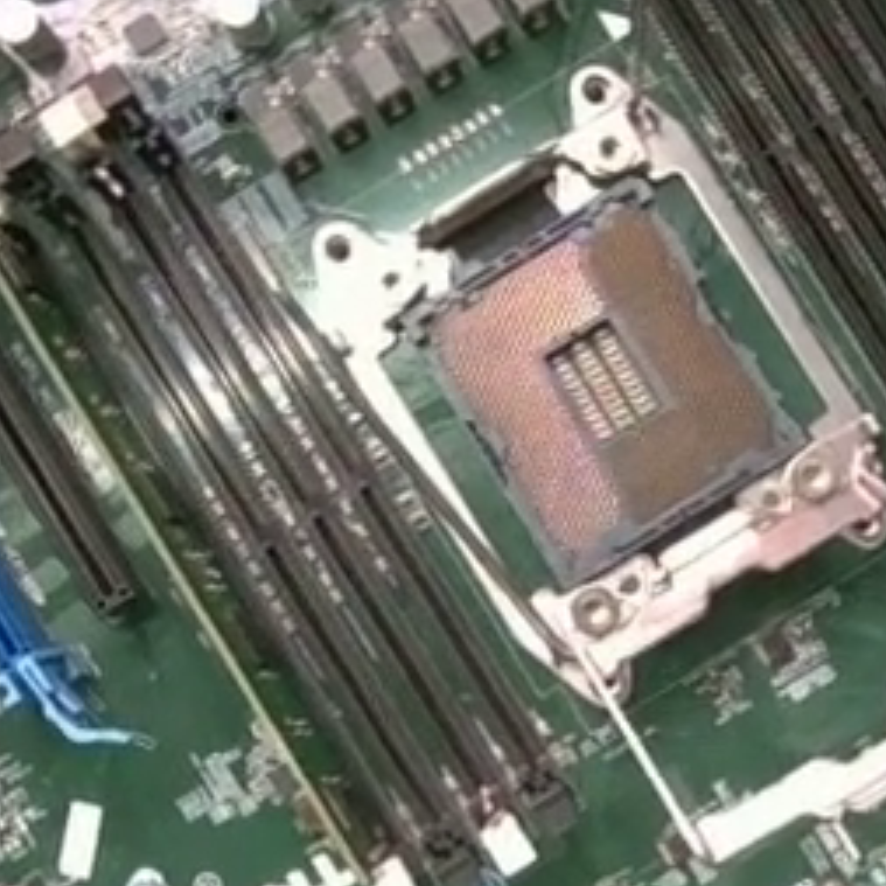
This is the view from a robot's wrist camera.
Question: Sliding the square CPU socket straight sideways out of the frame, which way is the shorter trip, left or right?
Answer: Right

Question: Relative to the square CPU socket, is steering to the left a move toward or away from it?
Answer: Away from

